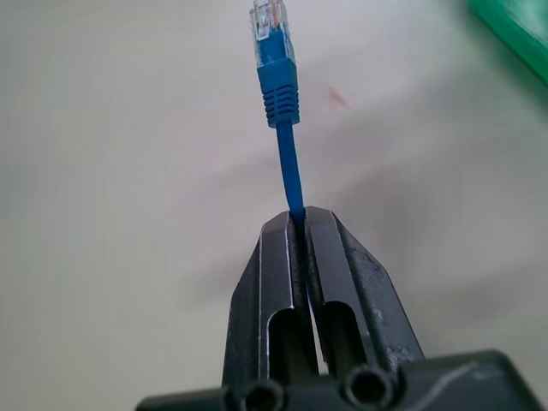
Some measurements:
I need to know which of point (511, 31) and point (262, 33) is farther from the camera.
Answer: point (511, 31)
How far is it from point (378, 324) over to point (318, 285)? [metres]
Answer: About 0.014 metres apart.
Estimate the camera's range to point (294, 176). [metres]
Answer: Around 0.090 metres.
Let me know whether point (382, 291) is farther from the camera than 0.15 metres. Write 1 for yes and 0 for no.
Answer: 0
